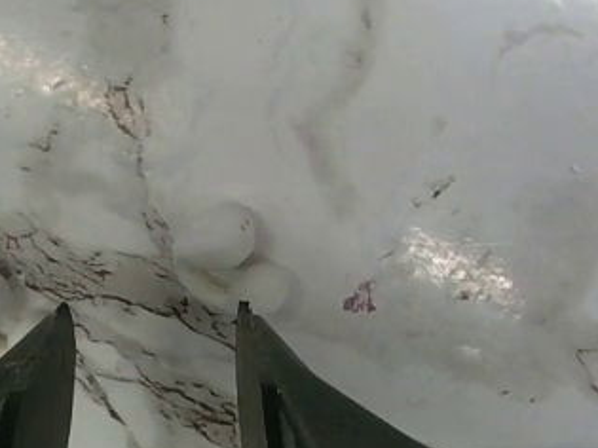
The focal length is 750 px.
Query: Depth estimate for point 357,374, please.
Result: 0.182 metres
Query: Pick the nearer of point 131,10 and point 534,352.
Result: Point 131,10
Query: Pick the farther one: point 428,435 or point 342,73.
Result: Point 428,435
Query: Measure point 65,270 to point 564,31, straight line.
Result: 0.120 metres
